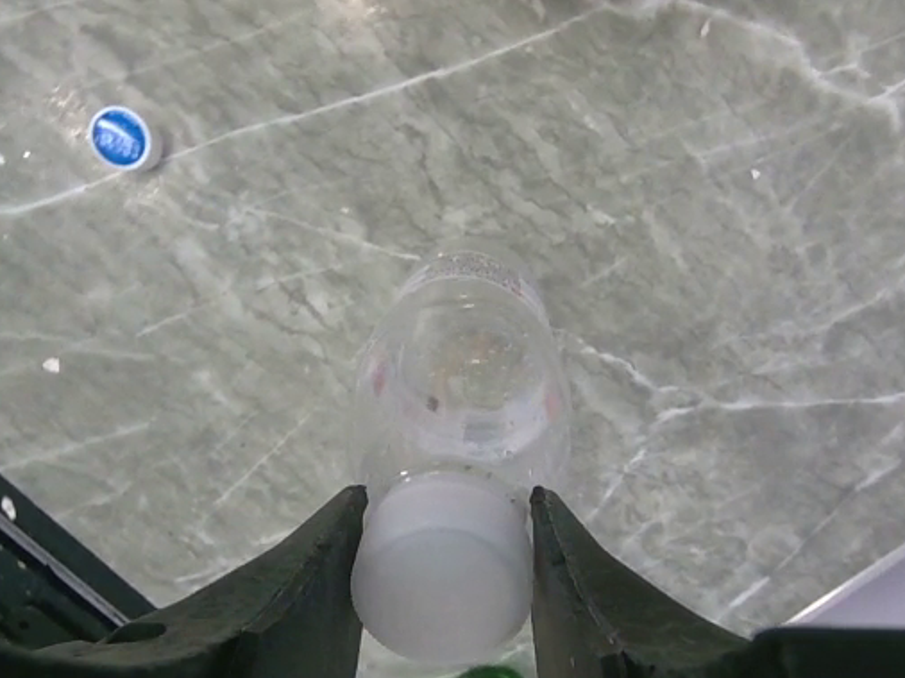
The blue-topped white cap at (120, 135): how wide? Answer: about 35 millimeters
